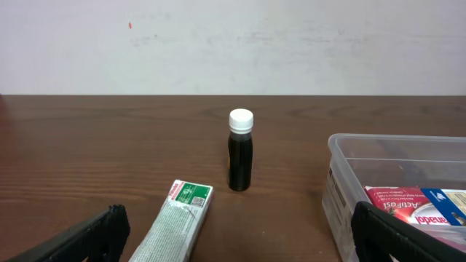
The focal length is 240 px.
Teleop check — nudging the hand 5 inches forward, would it still be short of the container located at (377, 160)? Yes.
For alignment with the container located at (377, 160), would you move the gripper left or right? That's right.
